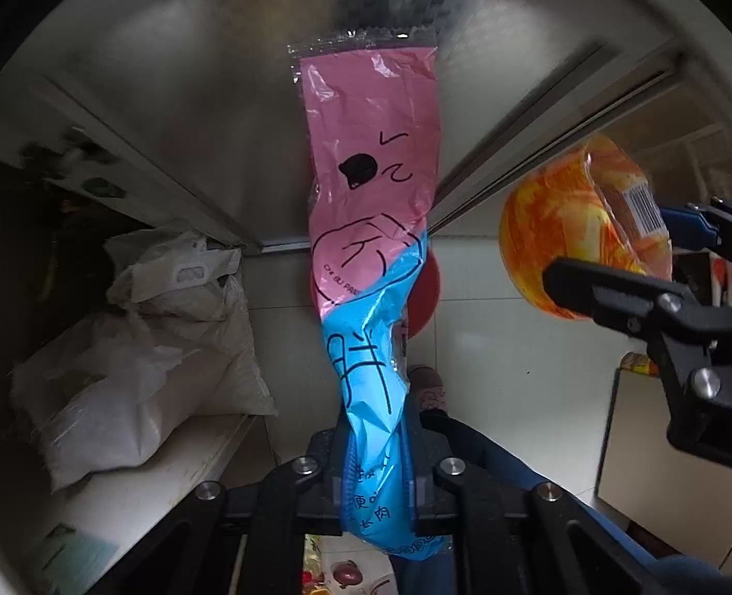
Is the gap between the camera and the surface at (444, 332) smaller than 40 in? Yep
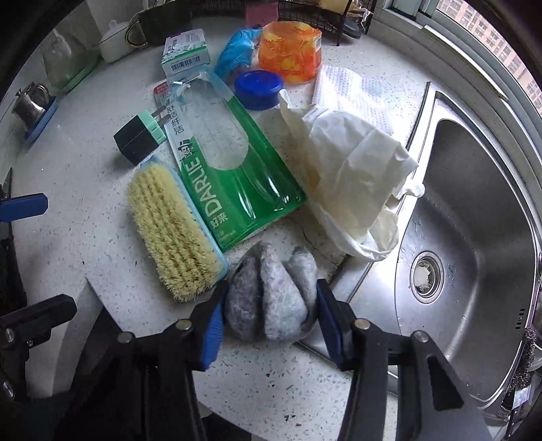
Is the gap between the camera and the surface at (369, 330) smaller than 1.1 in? Nope
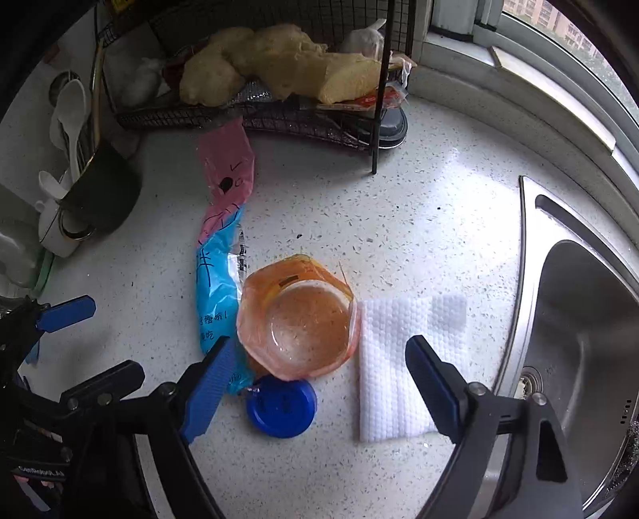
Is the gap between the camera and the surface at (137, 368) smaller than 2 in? Nope
